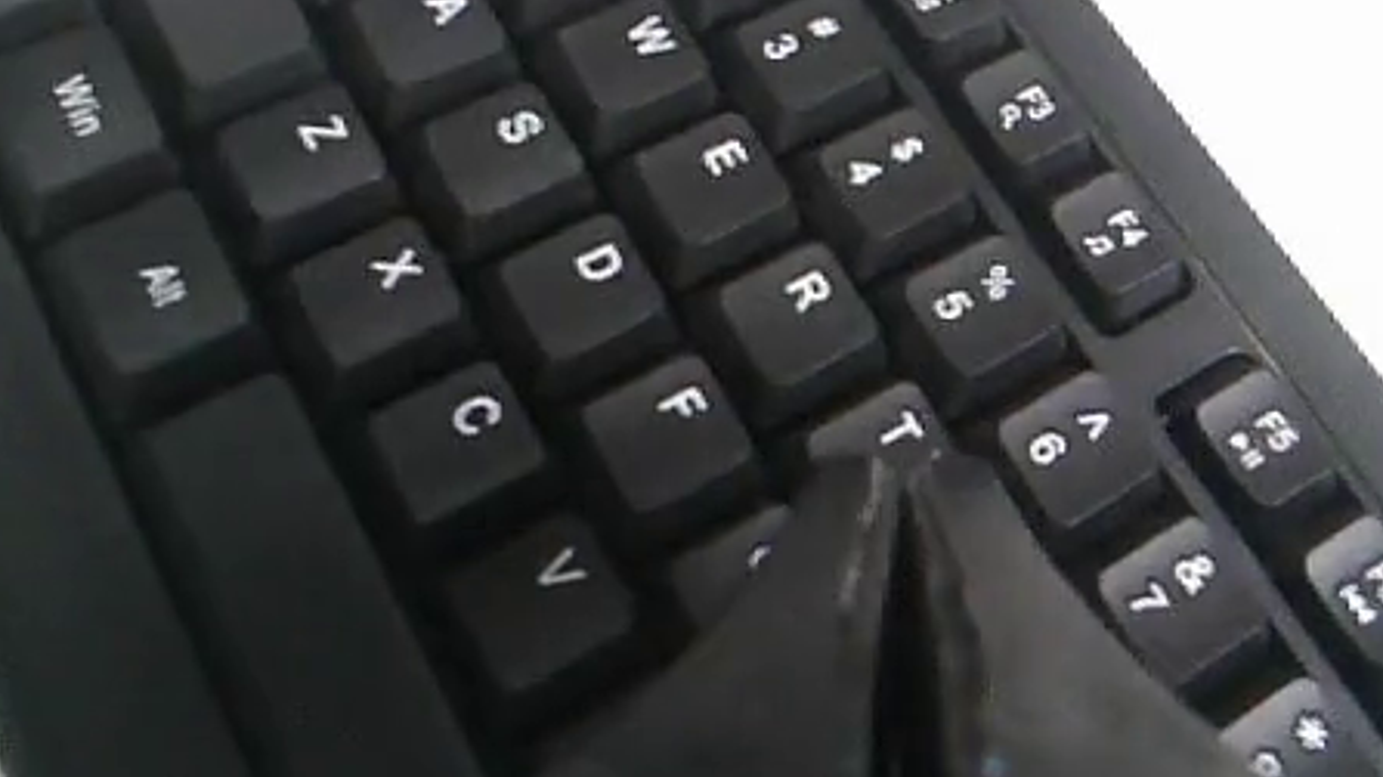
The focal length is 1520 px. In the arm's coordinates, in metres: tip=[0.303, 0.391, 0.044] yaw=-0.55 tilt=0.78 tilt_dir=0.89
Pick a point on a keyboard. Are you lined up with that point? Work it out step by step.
Keyboard: pixel (493, 128)
Spot straight below the gripper: (840, 703)
Gap right in the image: about -0.041 m
Gap up in the image: about 0.062 m
Image right, in the arm's axes = (cos(yaw), sin(yaw)) = (cos(-0.55), sin(-0.55)) = (0.853, -0.523)
Image up, in the arm's axes = (-sin(yaw), cos(yaw)) = (0.523, 0.853)
Move = gap right * image right + gap up * image up = -0.041 * (0.853, -0.523) + 0.062 * (0.523, 0.853) = (-0.003, 0.074) m
New position = tip + move = (0.303, 0.391) + (-0.003, 0.074) = (0.300, 0.465) m
Length of the move = sqrt((-0.003)^2 + 0.074^2) = 0.074 m
Lined up (within 0.02 m)? 0.074 >= 0.02, so no
